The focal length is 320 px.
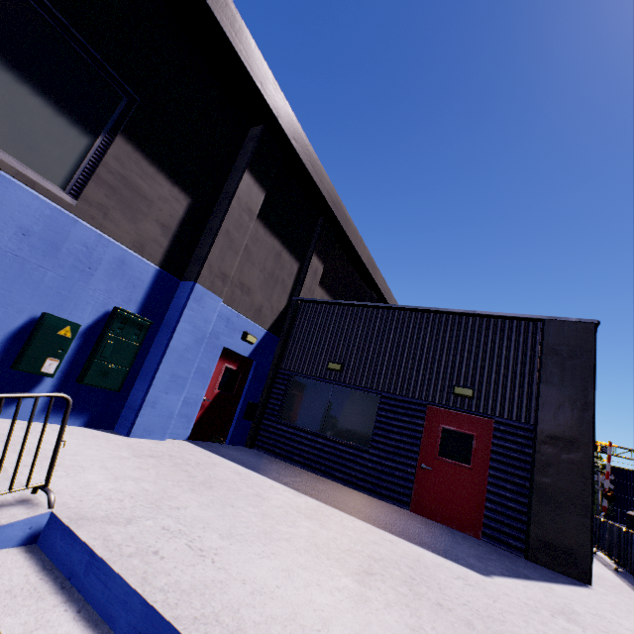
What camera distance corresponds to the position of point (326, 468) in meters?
8.55

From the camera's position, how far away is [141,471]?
180 inches

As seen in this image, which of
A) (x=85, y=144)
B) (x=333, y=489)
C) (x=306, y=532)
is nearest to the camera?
(x=306, y=532)

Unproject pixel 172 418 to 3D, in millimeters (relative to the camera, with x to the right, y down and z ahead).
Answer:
(-3284, 2314, 7223)

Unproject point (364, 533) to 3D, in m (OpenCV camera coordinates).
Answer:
(0.71, 3.27, 4.79)

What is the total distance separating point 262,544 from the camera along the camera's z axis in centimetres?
338

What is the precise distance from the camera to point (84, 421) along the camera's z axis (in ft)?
20.1

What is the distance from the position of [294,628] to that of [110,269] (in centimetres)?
644

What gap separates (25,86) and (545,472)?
37.9ft

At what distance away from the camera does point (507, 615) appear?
3.44m

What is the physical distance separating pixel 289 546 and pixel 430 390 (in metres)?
5.67

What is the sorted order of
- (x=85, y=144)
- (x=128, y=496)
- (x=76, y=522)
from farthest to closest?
(x=85, y=144) > (x=128, y=496) > (x=76, y=522)

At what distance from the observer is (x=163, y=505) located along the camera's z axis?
3617 mm

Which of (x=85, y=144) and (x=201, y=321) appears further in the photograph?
(x=201, y=321)

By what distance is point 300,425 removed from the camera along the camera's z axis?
9.51m

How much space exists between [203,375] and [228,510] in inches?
179

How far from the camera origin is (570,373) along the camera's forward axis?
269 inches

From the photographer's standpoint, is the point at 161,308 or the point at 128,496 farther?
the point at 161,308

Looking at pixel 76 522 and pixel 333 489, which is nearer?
pixel 76 522

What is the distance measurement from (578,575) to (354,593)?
5485 mm

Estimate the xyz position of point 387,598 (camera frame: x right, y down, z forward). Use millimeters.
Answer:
(676, 2691, 3027)

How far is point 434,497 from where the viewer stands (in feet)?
24.0

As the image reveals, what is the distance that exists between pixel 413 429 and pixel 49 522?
714 centimetres
